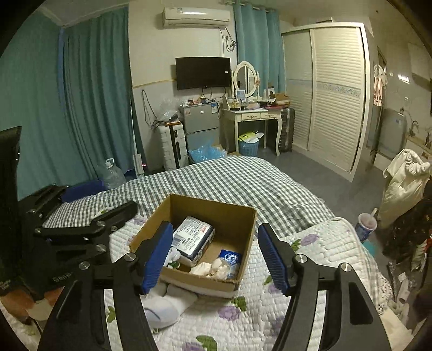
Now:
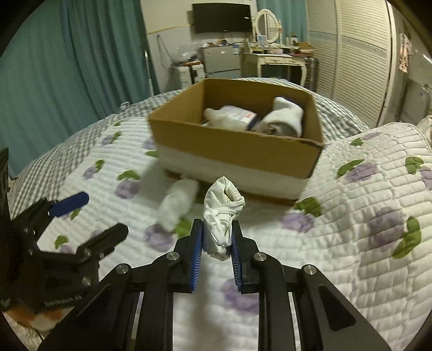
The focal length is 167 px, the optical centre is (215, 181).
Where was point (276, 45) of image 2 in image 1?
[253, 99]
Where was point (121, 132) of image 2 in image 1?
hidden
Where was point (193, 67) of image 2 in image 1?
[173, 127]
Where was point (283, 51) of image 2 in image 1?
[260, 104]
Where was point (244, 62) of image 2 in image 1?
[223, 118]
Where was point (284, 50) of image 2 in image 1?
[261, 103]
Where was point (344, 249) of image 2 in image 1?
[253, 334]
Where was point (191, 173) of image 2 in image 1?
[162, 279]
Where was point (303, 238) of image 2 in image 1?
[230, 324]
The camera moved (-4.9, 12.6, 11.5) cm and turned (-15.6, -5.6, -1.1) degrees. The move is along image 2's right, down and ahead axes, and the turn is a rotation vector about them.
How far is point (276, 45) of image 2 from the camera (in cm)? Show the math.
In image 1: (253, 99)
Lens distortion: too large to triangulate
Depth by eye ≈ 149.5 cm
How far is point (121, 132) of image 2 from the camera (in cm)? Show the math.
In image 1: hidden, so can't triangulate
Depth by eye ≈ 36.0 cm
